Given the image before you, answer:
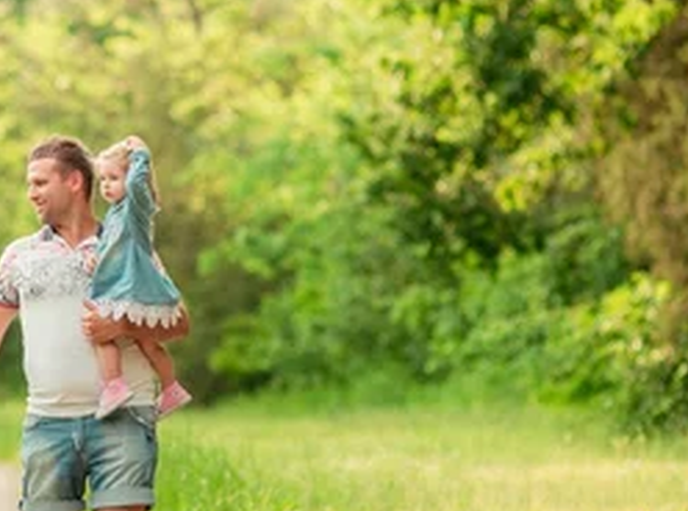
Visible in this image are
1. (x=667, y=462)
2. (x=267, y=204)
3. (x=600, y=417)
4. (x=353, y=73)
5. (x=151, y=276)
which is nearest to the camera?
(x=151, y=276)

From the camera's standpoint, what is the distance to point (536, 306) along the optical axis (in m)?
35.4

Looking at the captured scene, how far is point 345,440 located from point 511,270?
944 centimetres

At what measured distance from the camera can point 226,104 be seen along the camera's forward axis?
152 ft

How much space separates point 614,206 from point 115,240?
44.4ft

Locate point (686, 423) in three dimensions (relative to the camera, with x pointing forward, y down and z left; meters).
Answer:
(23.82, 1.70, -3.45)

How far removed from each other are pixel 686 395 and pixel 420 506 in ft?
25.7

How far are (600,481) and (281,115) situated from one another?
2482 centimetres

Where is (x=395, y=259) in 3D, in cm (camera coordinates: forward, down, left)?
(4183, 8, -91)

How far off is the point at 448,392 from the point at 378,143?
11293mm

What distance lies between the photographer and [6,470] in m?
32.1

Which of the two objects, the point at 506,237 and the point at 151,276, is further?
the point at 506,237

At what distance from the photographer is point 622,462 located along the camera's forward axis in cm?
2053

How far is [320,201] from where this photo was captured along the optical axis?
134ft

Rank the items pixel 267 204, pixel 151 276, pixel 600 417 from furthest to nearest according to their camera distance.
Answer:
pixel 267 204, pixel 600 417, pixel 151 276

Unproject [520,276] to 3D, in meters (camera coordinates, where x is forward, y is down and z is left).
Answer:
(37.46, 0.33, -2.80)

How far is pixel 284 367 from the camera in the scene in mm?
44563

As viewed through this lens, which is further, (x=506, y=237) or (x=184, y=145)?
(x=184, y=145)

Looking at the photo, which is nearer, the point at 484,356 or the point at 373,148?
the point at 373,148

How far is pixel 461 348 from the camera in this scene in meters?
38.2

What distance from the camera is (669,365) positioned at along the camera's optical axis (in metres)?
23.8

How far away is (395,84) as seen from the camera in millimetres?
29126

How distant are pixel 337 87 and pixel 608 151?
878cm
